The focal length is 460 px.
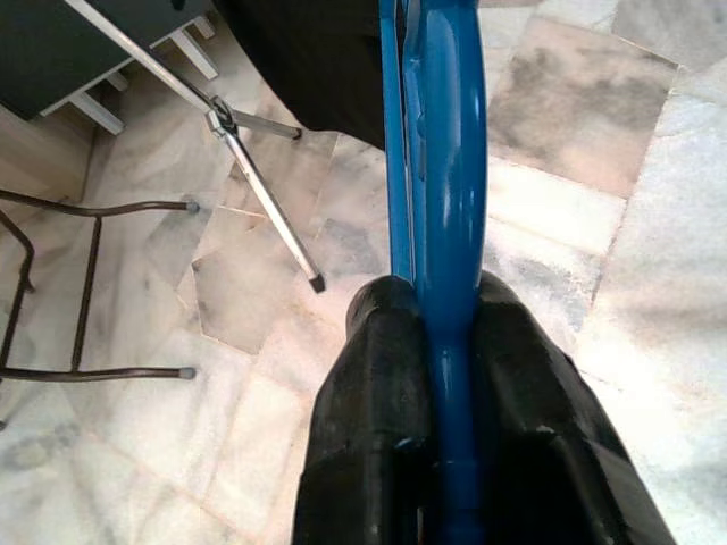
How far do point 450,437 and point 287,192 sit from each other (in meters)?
1.10

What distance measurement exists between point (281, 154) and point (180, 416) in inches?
26.74

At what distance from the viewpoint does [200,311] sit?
108.1cm

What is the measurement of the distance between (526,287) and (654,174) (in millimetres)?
297

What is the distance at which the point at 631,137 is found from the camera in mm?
832

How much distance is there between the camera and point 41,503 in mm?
1049

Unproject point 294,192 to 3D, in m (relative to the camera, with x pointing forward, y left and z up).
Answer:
(1.122, 0.165, 0.178)

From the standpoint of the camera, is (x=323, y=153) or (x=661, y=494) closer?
(x=661, y=494)

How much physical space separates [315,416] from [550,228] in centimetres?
83.8

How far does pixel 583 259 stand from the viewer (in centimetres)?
77.9

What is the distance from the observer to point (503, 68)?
1020 millimetres

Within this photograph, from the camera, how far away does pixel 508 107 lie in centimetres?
96.9

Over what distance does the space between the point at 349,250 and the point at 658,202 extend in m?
0.57

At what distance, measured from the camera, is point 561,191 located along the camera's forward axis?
0.84 m

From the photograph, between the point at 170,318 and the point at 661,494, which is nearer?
the point at 661,494

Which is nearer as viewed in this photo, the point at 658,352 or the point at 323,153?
the point at 658,352

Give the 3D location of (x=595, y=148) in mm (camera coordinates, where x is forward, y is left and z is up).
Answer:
(851, -437, 218)

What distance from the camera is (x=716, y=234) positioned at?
0.71 metres

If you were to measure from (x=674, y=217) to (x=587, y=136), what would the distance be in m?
0.22

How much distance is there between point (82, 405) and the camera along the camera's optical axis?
1.12 m

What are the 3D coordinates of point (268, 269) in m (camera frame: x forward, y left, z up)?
(1.050, 0.214, -0.010)
